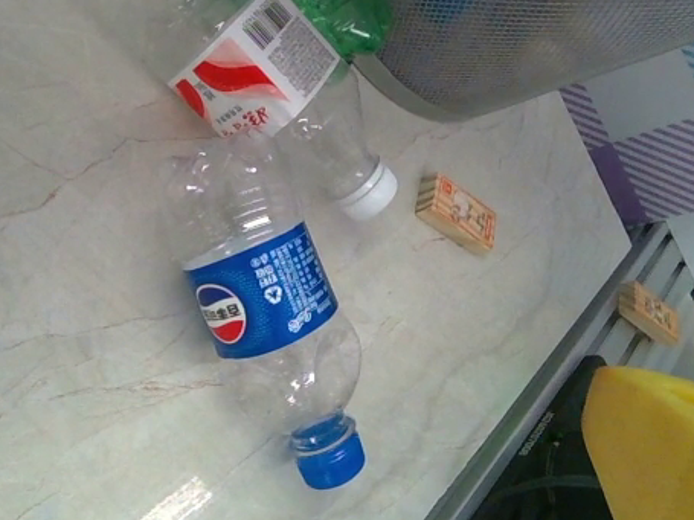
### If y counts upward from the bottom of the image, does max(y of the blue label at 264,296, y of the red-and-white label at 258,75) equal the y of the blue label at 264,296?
No

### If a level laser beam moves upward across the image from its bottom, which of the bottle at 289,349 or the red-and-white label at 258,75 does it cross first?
The bottle

